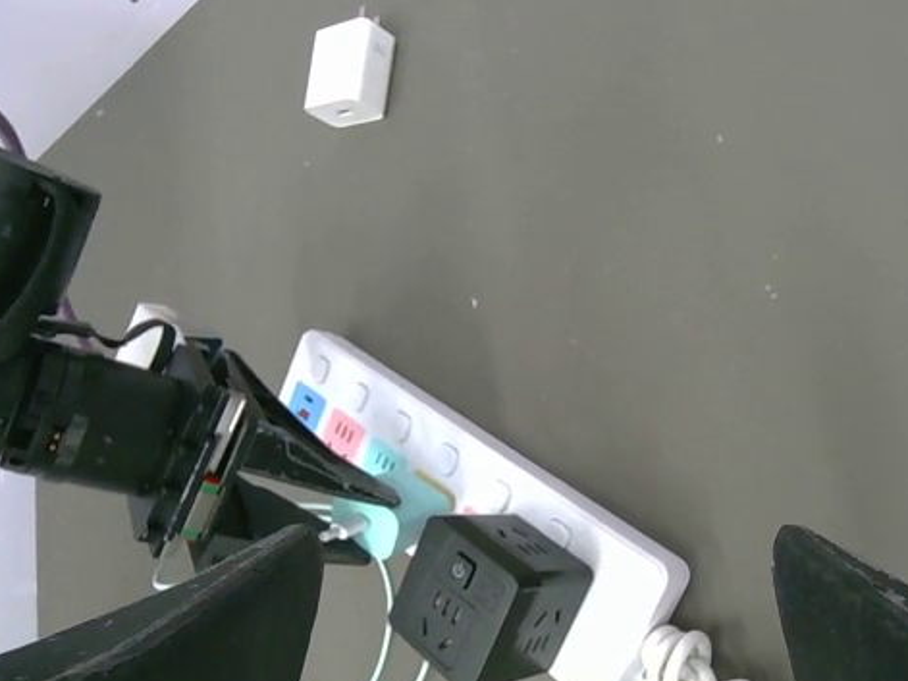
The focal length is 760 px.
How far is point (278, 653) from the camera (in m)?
0.126
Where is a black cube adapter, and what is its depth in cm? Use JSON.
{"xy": [498, 602], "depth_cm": 31.7}
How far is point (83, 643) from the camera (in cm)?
8.8
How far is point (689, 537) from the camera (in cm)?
36.8
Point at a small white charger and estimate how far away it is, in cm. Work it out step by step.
Position in the image: (349, 72)
Endpoints: (342, 125), (358, 17)
Apparent size = √((358 − 342)² + (125 − 17)²) = 109 px
Real size ≈ 7.1 cm
Distance from the camera = focal length × real size / apparent size = 760 × 7.1 / 109 = 49.5 cm
